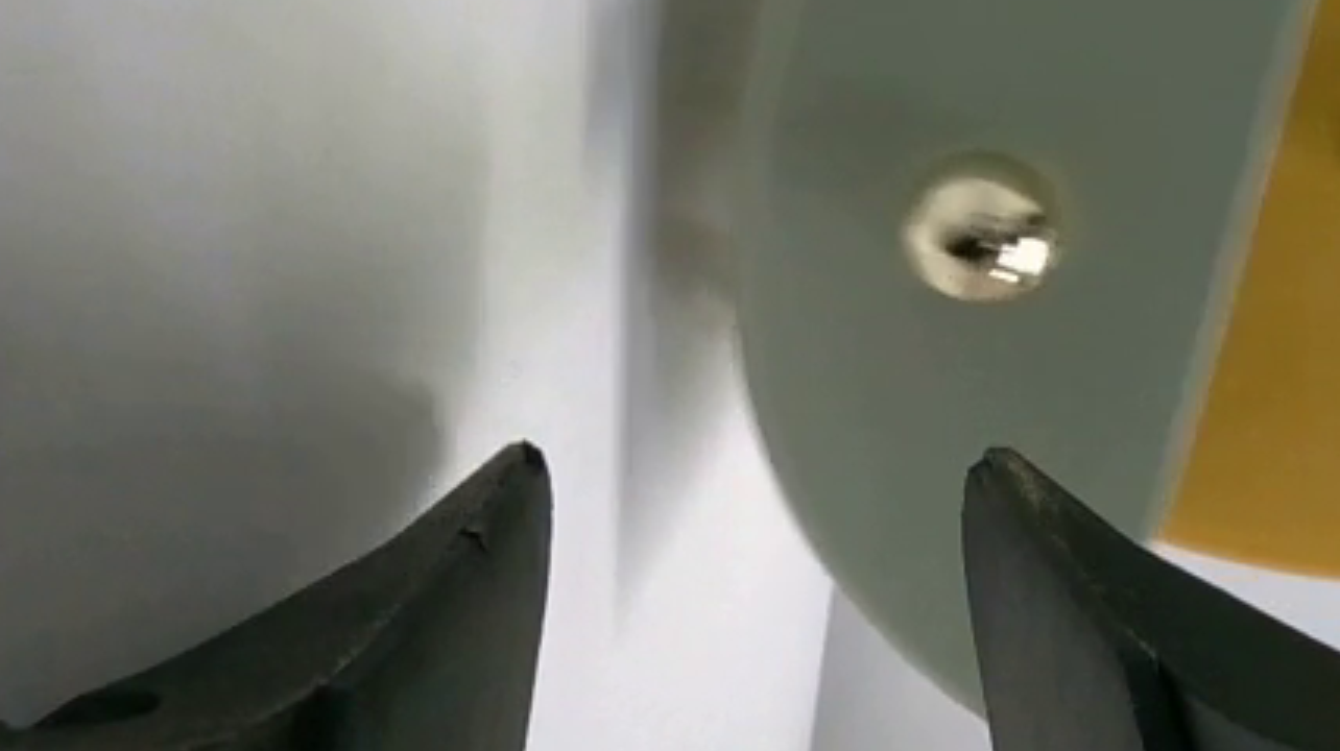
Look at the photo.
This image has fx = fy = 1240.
How wide does the round metal knob at (978,229) measure? -> 2.1cm
